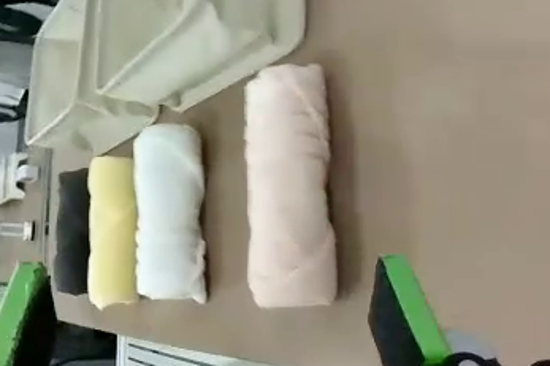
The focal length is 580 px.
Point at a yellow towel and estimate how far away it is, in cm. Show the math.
Pixel: (111, 173)
Opposite edges: (113, 157), (113, 303)
Apparent size = 303 - 157 = 146 px
Real size ~ 21.0 cm
Depth = focal length * real size / apparent size = 580 * 21.0 / 146 = 83.4 cm
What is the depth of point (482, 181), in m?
0.38
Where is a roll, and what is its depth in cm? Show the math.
Pixel: (167, 149)
Opposite edges: (167, 124), (172, 298)
Apparent size = sqrt((172 - 167)**2 + (298 - 124)**2) = 174 px
Real size ~ 20.4 cm
Depth = focal length * real size / apparent size = 580 * 20.4 / 174 = 68.0 cm
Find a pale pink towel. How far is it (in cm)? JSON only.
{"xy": [290, 268], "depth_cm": 45.8}
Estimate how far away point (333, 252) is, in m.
0.48
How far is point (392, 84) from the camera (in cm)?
46.8
